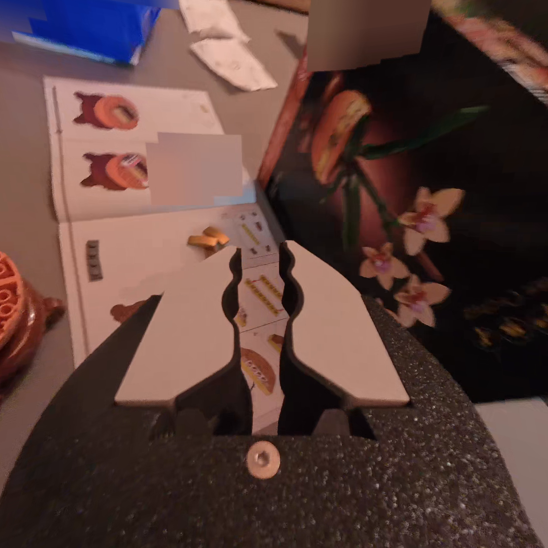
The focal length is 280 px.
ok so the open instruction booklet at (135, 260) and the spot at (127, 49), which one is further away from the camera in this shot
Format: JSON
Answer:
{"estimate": "spot at (127, 49)"}
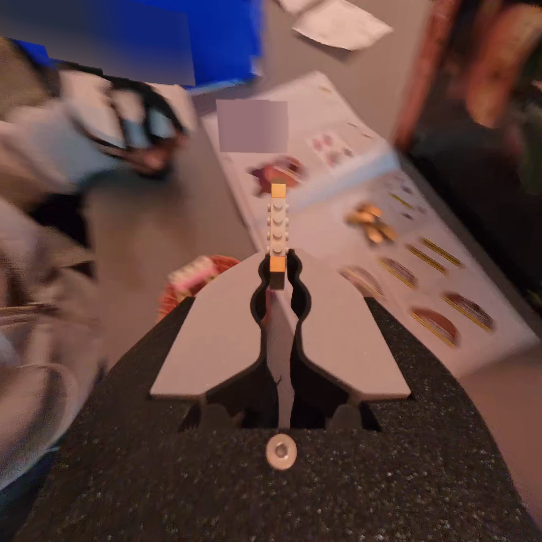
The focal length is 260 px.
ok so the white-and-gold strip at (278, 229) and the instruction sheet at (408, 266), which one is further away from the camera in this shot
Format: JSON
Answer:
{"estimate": "instruction sheet"}
